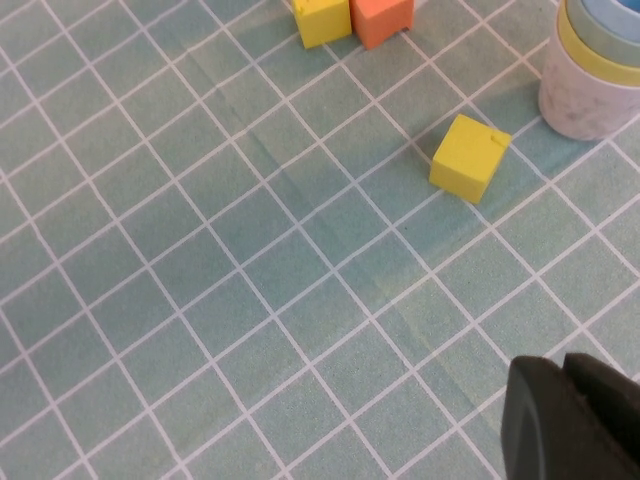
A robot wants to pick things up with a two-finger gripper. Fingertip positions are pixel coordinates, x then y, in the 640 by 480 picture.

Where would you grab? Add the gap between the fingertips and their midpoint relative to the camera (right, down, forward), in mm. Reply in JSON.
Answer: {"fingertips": [[425, 149], [508, 185]], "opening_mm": 57, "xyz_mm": [92, -50, 386]}

